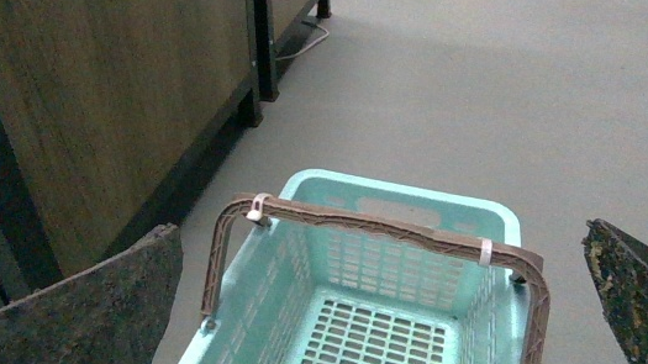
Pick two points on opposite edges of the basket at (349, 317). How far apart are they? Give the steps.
True size ≈ 26.4 cm
Edges: (204, 296), (548, 296)
Size in the image = 548 − 204 = 344 px
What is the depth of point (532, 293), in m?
0.35
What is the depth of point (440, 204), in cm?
57.1
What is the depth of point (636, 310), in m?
0.08
